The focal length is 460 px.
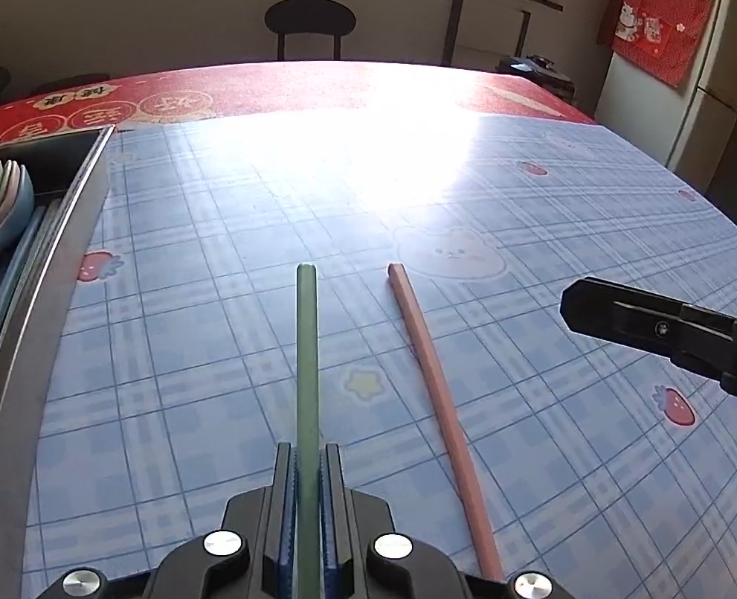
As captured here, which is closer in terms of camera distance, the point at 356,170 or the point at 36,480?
the point at 36,480

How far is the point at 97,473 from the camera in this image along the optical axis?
12.3 centimetres

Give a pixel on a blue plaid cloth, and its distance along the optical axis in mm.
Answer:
(457, 200), 302 mm

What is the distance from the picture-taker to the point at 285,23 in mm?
1059

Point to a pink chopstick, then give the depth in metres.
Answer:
(439, 408), 0.168 metres

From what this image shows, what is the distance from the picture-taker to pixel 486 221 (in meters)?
0.287

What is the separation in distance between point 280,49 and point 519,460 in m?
1.242

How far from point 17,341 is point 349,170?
0.243 meters

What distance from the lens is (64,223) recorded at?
15.7 cm

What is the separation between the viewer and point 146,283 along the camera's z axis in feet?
0.638

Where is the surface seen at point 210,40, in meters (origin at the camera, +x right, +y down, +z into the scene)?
(-0.396, -0.712, 1.045)

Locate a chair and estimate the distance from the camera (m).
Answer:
[309, 21], 1.071 m

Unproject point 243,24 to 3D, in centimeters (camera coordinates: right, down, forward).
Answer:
(-31.0, -76.1, 105.7)

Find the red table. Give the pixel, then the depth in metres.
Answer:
(234,88), 0.428 metres

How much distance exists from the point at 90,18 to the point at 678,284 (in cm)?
127.3

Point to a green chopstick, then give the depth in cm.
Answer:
[306,364], 14.4 cm

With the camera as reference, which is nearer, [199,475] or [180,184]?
[199,475]

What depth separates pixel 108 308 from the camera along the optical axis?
17.9 cm

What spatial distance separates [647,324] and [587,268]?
155 mm

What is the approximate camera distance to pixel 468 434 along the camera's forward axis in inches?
6.45

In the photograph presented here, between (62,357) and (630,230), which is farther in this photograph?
(630,230)

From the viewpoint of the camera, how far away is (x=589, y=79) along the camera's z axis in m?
1.768
